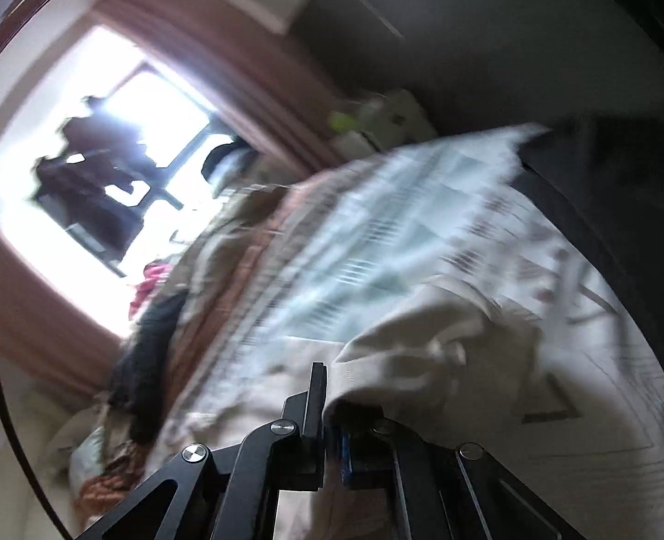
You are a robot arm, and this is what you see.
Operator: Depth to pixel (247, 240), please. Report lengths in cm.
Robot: Around 89.1 cm
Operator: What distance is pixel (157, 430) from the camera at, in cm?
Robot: Around 60.2 cm
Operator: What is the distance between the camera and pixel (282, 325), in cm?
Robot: Around 48.1 cm
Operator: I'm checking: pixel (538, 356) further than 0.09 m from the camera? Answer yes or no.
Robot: Yes
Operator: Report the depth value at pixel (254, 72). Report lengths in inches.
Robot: Around 46.7 in
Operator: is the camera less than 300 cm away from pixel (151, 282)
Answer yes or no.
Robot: Yes
